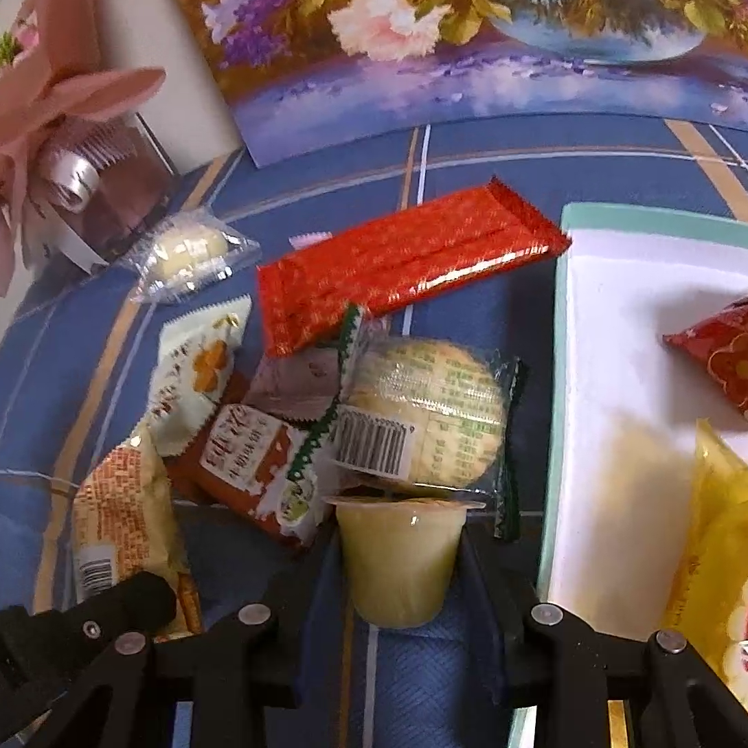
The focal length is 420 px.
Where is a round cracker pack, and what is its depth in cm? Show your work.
Position in the image: (429, 408)
Opposite edges: (342, 402), (505, 422)
Size in pixels = √((505 - 342)² + (422 - 402)²) = 164 px
Actual size ≈ 5.2 cm
Depth = focal length · actual size / size in pixels = 420 · 5.2 / 164 = 13.3 cm
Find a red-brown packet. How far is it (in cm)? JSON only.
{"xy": [258, 468], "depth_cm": 15.0}
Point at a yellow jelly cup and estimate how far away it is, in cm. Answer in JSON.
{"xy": [399, 558], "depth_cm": 10.7}
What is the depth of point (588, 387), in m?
0.148
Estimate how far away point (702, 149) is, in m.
0.189
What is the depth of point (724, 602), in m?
0.071
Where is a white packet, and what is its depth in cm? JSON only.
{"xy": [201, 366], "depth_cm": 19.2}
